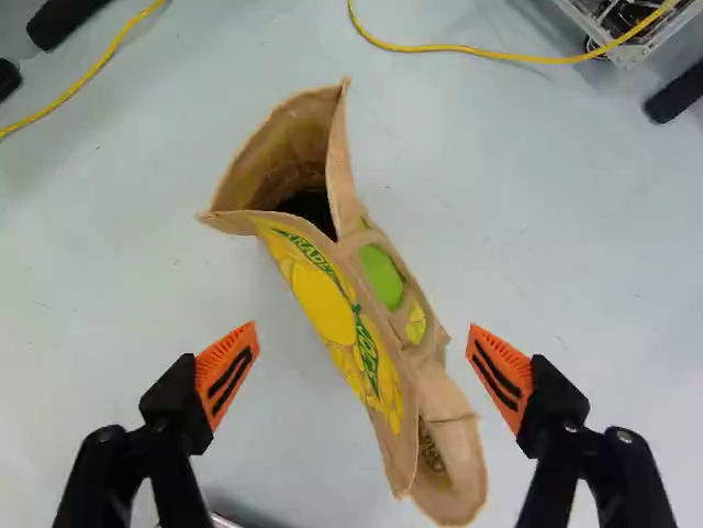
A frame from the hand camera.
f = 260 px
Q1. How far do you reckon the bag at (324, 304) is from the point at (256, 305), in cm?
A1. 22.1 centimeters

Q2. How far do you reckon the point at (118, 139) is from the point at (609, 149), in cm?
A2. 112.8 centimeters

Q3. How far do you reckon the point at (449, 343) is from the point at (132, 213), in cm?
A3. 76.5 centimeters

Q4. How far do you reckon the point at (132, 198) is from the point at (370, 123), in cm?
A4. 56.8 centimeters

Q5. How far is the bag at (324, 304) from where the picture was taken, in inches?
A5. 17.0 inches

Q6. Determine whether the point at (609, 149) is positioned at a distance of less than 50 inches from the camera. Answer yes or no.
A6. yes

